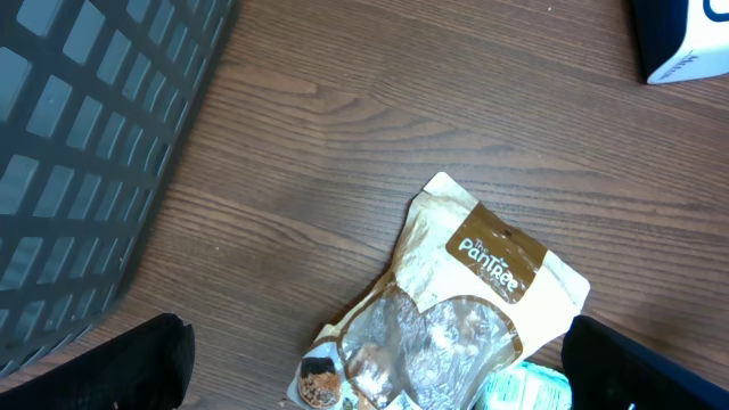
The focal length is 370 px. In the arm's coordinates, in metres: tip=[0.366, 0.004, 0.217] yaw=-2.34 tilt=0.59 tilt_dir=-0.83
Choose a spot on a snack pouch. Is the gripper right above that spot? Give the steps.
Snack pouch: at (476, 296)
Spot straight below the gripper: (351, 279)
Gap right in the picture ≈ 0.097 m
Gap up in the picture ≈ -0.011 m
Picture right, in the arm's axes = (cos(yaw), sin(yaw)) = (cos(-2.34), sin(-2.34)) = (-0.696, -0.718)
Picture up, in the arm's axes = (-sin(yaw), cos(yaw)) = (0.718, -0.696)
Move = gap right * picture right + gap up * picture up = 0.097 * (-0.696, -0.718) + (-0.011) * (0.718, -0.696) = (-0.075, -0.062) m
Target = tip + move = (0.366, 0.004) + (-0.075, -0.062) = (0.291, -0.058) m
Length of the move = sqrt((-0.075)^2 + (-0.062)^2) = 0.097 m
Lined up (within 0.02 m)? 0.097 >= 0.02, so no
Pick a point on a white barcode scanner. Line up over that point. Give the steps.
White barcode scanner: at (681, 26)
Spot straight below the gripper: (351, 279)
Gap right in the picture ≈ 0.260 m
Gap up in the picture ≈ 0.206 m
Picture right, in the arm's axes = (cos(yaw), sin(yaw)) = (cos(-2.34), sin(-2.34)) = (-0.696, -0.718)
Picture up, in the arm's axes = (-sin(yaw), cos(yaw)) = (0.718, -0.696)
Move = gap right * picture right + gap up * picture up = 0.260 * (-0.696, -0.718) + 0.206 * (0.718, -0.696) = (-0.033, -0.330) m
Target = tip + move = (0.366, 0.004) + (-0.033, -0.330) = (0.333, -0.326) m
Length of the move = sqrt((-0.033)^2 + (-0.330)^2) = 0.332 m
Already lined up (within 0.02 m)? 0.332 >= 0.02, so no
